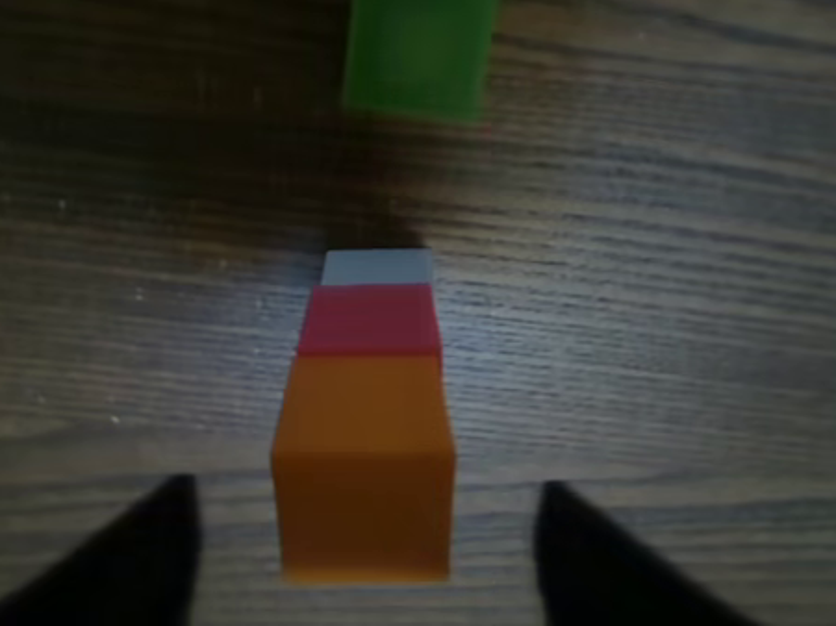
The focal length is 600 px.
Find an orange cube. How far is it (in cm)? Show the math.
Position in the image: (362, 441)
Edge pixels: (364, 356), (364, 580)
Size in the image = 580 - 356 = 224 px
Actual size ~ 3.5 cm
Depth = focal length * actual size / size in the image = 600 * 3.5 / 224 = 9.4 cm
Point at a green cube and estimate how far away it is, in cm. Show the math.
Position in the image: (423, 4)
Edge pixels: (350, 31), (490, 47)
Size in the image = sqrt((490 - 350)**2 + (47 - 31)**2) = 141 px
Actual size ~ 2.5 cm
Depth = focal length * actual size / size in the image = 600 * 2.5 / 141 = 10.6 cm
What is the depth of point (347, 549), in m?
0.090
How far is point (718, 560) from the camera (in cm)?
19.4
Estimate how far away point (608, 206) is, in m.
0.147
